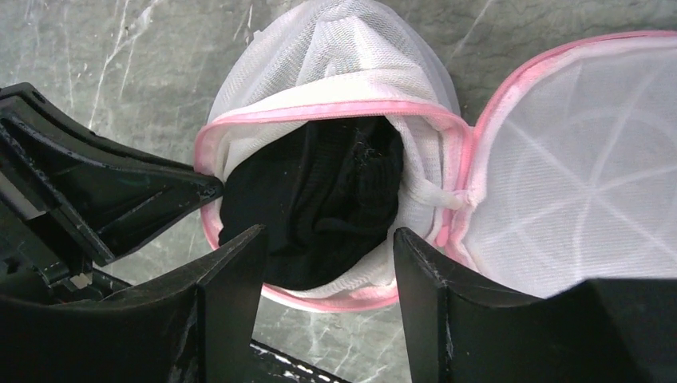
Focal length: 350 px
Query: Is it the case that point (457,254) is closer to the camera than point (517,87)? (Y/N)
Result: N
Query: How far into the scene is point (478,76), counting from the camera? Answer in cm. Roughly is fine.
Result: 21 cm
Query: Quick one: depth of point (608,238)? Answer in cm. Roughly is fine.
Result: 20 cm
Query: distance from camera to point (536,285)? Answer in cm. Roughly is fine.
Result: 22 cm
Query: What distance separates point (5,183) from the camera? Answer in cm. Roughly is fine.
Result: 16 cm
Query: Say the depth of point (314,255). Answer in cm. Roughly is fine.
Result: 18 cm
